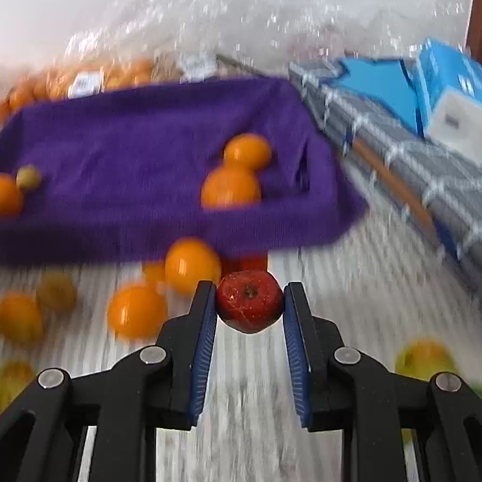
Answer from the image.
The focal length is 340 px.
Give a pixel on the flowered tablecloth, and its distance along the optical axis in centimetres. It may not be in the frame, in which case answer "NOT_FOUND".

NOT_FOUND

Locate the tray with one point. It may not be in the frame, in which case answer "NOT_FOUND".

(144, 157)

